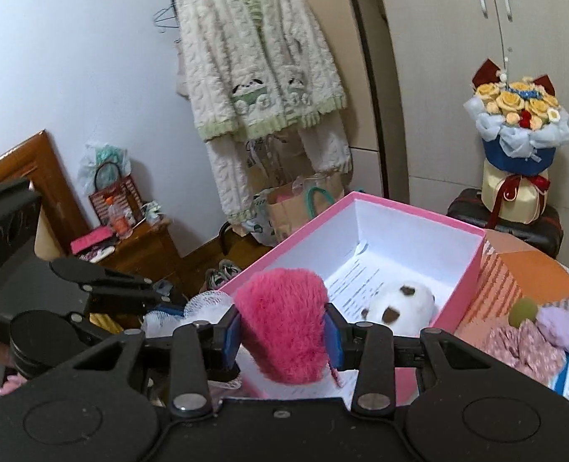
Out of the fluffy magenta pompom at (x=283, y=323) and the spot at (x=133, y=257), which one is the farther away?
The spot at (x=133, y=257)
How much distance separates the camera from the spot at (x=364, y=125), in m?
1.18 meters
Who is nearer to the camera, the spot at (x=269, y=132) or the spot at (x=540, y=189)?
The spot at (x=540, y=189)
